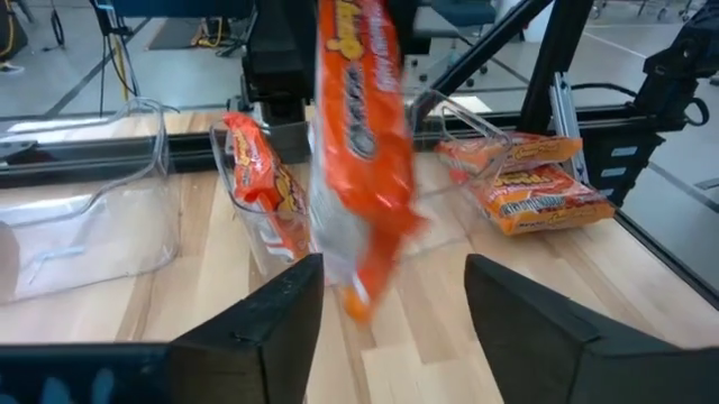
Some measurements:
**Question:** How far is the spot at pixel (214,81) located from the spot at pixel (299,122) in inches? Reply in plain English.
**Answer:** Looks like 109.6 in.

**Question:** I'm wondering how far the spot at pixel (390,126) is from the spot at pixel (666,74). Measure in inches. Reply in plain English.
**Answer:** I'd say 25.8 in.

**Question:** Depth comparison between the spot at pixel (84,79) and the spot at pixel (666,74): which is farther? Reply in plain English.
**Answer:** My answer is the spot at pixel (84,79).

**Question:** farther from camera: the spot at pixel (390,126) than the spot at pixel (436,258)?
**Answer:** No.

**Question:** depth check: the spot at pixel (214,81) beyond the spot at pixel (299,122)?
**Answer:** Yes.

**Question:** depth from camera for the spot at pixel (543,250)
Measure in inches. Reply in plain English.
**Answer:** 14.5 in.

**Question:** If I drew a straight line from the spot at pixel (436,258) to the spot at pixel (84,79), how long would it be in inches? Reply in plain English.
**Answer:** About 137.2 in, straight-line.

